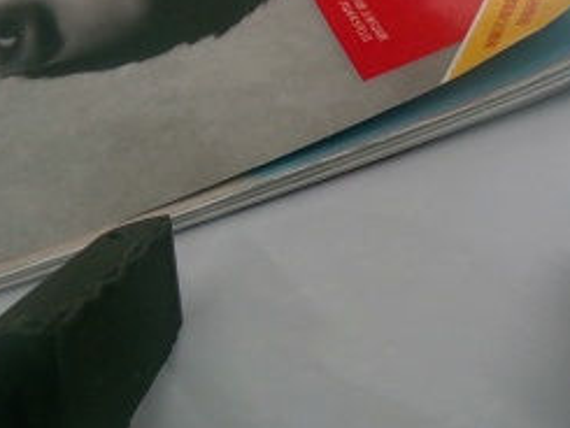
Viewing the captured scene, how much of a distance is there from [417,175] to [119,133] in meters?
0.073

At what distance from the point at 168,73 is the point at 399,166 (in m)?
0.065

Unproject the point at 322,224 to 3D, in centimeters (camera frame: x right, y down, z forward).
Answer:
(0.9, 0.2, 11.5)

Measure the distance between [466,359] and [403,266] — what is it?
23mm

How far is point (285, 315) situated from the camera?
0.348ft

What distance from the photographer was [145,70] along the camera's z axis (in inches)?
5.41

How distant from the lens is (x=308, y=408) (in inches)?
3.72

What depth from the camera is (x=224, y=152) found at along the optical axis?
12.1cm

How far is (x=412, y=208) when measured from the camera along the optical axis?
4.47 inches

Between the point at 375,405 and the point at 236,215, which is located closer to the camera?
the point at 375,405

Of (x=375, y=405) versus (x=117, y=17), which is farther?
(x=117, y=17)

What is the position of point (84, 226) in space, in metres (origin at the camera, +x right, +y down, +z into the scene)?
(-0.043, 0.003, 0.117)

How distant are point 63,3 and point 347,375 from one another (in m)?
0.131

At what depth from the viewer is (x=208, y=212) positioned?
11.8 centimetres

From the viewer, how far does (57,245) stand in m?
0.115

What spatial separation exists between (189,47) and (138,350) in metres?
0.089

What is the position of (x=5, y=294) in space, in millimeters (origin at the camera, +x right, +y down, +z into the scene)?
(-58, 17, 115)

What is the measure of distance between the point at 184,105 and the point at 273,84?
0.89 inches

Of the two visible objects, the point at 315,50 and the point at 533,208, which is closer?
the point at 533,208

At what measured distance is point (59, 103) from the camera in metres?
0.135

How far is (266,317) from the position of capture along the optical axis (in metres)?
0.106

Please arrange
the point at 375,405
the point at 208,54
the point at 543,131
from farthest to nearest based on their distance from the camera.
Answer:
1. the point at 208,54
2. the point at 543,131
3. the point at 375,405

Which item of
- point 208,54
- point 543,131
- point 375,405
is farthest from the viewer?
point 208,54
